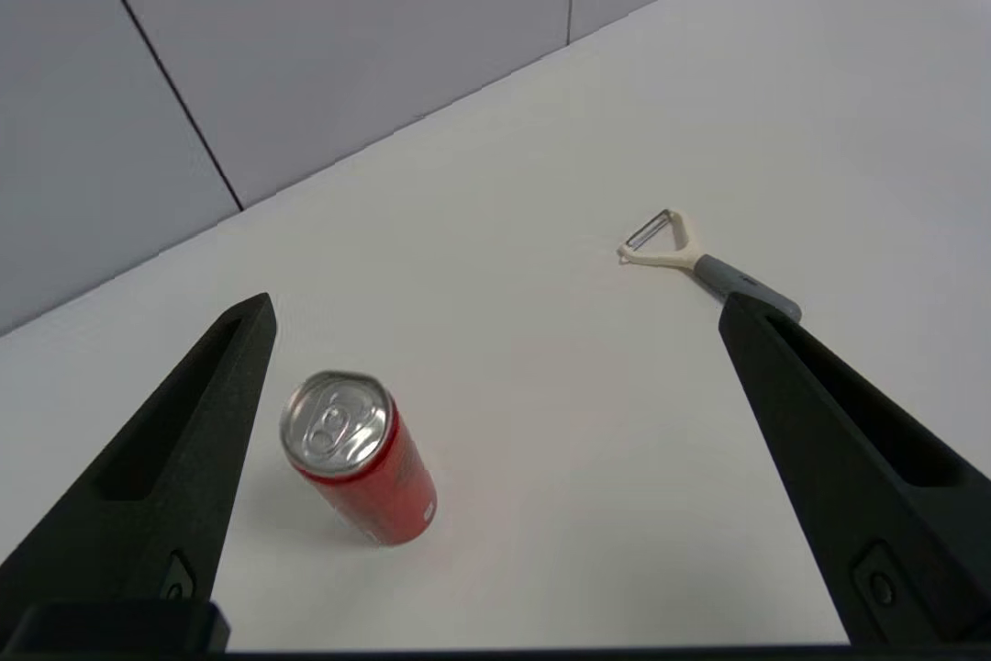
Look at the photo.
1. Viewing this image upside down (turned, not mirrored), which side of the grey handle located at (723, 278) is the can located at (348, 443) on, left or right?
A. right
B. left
A.
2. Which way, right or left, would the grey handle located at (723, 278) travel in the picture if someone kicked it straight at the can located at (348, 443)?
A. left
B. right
A.
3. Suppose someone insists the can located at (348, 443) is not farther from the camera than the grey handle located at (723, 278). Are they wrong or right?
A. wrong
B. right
B.
